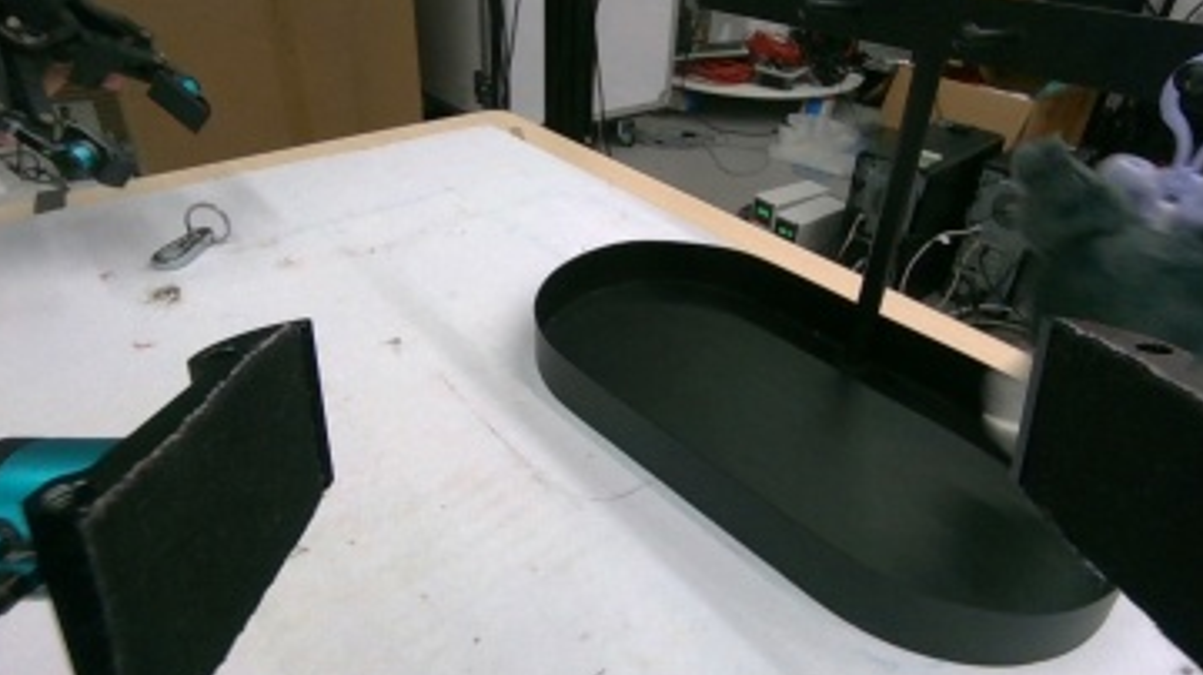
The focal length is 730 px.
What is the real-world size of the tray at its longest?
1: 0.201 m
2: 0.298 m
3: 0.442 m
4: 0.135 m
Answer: 2
